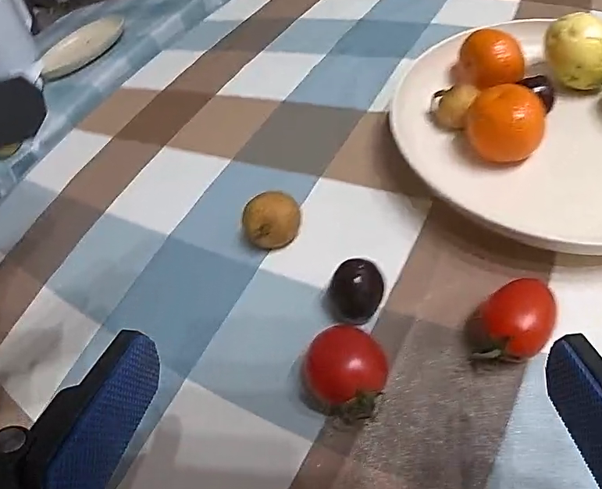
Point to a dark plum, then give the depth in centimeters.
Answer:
(357, 290), 18.8 centimeters

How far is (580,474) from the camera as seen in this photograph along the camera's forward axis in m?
0.13

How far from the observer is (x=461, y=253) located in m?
0.21

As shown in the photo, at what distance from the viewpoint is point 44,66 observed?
2.487 feet

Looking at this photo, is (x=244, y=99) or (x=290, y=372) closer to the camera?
(x=290, y=372)

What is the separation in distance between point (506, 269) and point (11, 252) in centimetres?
32.0

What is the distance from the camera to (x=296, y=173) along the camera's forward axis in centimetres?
27.2

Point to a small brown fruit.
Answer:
[271,219]

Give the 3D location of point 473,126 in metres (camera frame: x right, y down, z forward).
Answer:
(0.085, -0.058, 0.222)

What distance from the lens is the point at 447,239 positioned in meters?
0.22

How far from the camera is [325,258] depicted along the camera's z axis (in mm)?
228

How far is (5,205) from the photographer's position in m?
0.35

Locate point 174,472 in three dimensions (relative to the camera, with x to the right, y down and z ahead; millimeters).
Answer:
(-53, 94, 177)

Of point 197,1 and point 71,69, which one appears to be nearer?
point 71,69

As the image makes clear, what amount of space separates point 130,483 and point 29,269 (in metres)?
0.17

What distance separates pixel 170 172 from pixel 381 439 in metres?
0.22

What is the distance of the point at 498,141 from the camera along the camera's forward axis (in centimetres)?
21.4

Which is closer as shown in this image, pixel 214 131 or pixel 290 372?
pixel 290 372

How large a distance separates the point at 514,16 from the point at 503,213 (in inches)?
9.10
